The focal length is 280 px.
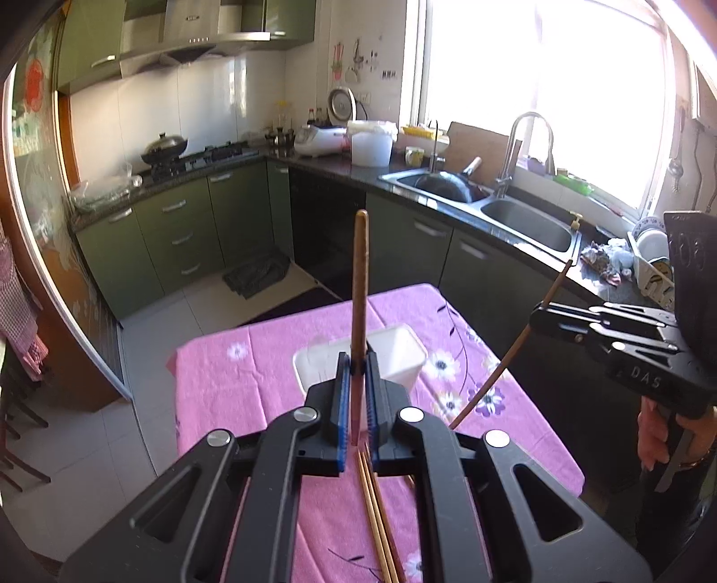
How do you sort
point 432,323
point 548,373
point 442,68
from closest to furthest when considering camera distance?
point 432,323 < point 548,373 < point 442,68

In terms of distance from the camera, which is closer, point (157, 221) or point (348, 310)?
point (348, 310)

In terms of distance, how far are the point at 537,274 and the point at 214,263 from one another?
1.783 m

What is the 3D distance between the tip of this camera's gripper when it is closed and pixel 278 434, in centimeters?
6.6

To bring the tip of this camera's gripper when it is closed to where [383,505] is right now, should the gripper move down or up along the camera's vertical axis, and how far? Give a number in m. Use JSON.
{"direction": "down", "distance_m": 0.246}

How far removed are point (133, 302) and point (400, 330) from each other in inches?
69.85

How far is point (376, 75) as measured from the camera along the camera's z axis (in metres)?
1.280

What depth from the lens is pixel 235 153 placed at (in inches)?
59.58

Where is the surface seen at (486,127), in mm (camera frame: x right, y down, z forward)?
(689, -876, 1138)

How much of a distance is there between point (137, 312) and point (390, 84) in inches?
83.24

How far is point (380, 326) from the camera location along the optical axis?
1.794ft

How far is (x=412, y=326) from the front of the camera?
55.0 centimetres

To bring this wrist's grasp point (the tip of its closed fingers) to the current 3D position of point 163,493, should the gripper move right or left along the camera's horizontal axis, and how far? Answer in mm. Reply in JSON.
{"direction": "left", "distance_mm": 47}

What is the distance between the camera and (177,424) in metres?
0.346

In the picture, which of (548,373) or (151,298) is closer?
(548,373)

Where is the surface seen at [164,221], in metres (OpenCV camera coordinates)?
(-1.096, -0.416, 1.267)

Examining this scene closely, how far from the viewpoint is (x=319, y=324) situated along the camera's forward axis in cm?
54.5

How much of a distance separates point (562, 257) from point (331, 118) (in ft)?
4.857

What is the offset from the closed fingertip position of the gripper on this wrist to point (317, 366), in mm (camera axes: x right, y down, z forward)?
(-42, 46, 170)

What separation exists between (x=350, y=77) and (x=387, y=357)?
1.849 meters

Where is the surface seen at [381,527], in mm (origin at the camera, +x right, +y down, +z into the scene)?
(33, 301, 260)

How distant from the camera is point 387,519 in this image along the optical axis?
26.9 cm

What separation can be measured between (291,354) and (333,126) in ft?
4.706

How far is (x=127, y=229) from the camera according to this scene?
111.2cm

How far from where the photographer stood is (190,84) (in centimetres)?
125.3

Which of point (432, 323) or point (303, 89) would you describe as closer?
point (432, 323)

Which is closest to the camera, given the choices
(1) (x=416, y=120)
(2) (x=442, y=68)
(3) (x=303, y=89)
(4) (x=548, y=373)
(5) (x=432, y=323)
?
(5) (x=432, y=323)
